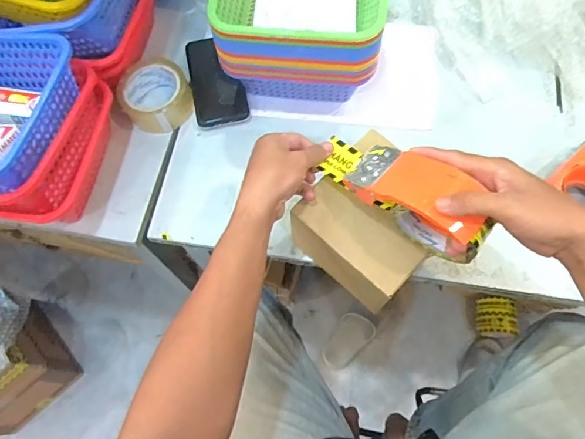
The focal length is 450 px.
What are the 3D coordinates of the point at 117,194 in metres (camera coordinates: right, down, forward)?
(-0.257, -0.037, 0.663)

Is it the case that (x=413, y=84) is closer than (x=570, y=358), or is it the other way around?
(x=570, y=358)

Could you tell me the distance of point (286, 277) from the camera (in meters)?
1.06

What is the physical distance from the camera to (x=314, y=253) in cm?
58.6

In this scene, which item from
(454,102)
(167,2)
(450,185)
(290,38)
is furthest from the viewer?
(167,2)

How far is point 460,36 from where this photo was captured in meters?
0.72

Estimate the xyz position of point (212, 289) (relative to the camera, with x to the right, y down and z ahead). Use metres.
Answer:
(-0.072, 0.063, 0.403)

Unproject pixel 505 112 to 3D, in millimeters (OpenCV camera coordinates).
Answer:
(324, -162, 686)

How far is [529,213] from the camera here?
37.1 centimetres

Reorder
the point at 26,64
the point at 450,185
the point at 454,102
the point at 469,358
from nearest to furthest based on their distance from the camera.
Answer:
the point at 450,185, the point at 26,64, the point at 454,102, the point at 469,358

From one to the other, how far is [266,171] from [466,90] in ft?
1.32

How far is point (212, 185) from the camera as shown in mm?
673

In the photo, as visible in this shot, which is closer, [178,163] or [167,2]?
[178,163]

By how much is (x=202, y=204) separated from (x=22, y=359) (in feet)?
2.23

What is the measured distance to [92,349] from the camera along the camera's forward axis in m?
1.29

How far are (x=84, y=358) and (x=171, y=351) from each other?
1089 millimetres

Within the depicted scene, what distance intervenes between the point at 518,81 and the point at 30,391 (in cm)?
127.1

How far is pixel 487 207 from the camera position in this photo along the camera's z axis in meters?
0.38

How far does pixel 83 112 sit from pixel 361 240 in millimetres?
403

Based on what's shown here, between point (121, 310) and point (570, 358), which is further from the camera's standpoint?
point (121, 310)

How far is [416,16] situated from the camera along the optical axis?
74.5 cm

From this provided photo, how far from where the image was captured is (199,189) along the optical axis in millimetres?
668

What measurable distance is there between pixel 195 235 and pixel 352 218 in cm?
23.5
